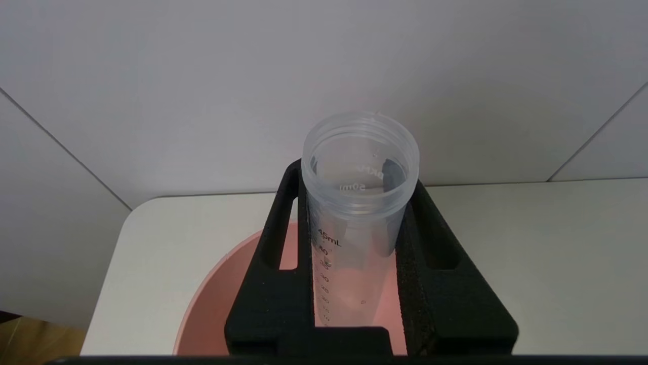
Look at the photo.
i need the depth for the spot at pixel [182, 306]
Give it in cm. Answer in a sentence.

The spot at pixel [182, 306] lies at roughly 25.1 centimeters from the camera.

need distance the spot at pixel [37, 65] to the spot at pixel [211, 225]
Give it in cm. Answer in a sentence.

The direct distance between the spot at pixel [37, 65] and the spot at pixel [211, 225] works out to 15.9 centimeters.

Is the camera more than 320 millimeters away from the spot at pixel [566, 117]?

No

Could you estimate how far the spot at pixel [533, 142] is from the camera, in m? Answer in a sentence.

The range from the camera to the spot at pixel [533, 142] is 0.255 meters.

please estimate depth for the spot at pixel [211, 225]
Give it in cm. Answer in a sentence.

The z-distance from the camera to the spot at pixel [211, 225] is 28.4 centimeters.

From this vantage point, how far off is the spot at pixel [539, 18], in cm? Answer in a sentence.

Relative to the camera, the spot at pixel [539, 18] sits at a depth of 16.8 centimeters.

